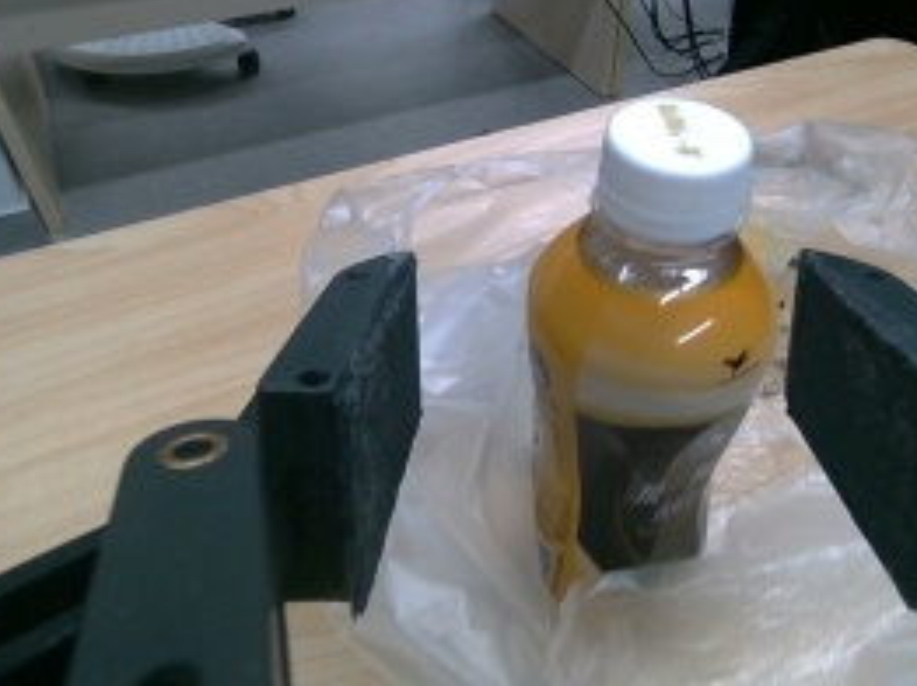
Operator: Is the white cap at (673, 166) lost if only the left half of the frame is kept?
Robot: yes
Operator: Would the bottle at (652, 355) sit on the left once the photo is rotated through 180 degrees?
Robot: yes
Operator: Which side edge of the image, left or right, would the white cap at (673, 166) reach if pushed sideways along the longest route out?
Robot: left
